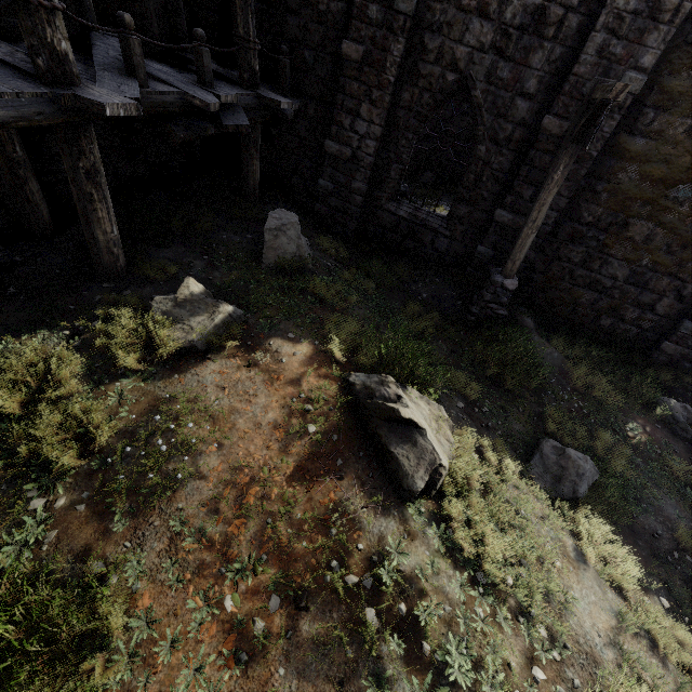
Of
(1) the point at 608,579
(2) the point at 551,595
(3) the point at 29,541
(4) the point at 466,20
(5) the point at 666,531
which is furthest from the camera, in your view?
(4) the point at 466,20

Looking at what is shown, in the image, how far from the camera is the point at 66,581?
118 inches

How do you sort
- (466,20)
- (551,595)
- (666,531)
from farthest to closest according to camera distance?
(466,20), (666,531), (551,595)

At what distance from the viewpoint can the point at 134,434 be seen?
395cm

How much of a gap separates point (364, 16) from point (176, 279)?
22.6 feet

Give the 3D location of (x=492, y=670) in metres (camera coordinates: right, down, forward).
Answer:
(1.29, 2.86, 3.04)

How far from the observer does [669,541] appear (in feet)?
18.1

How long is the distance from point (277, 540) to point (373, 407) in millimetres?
1822

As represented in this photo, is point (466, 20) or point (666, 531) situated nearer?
point (666, 531)

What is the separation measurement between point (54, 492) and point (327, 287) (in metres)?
5.02

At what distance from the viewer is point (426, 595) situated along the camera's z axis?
3.36 metres

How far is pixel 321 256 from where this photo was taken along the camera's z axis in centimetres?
811

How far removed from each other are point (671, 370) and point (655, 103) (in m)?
6.42

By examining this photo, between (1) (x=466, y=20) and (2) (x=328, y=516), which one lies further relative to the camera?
(1) (x=466, y=20)

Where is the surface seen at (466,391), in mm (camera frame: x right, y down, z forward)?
(2257, 860, 6477)

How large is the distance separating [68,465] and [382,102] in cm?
907

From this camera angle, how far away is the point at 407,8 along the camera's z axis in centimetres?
703

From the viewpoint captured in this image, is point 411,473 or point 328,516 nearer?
point 328,516

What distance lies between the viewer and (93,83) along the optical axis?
4406mm

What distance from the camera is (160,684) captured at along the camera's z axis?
105 inches

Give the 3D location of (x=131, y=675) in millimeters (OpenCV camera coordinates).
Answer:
(-1642, 2518, 2646)

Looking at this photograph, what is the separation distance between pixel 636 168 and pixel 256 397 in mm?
9237

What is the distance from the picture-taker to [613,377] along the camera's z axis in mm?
8789
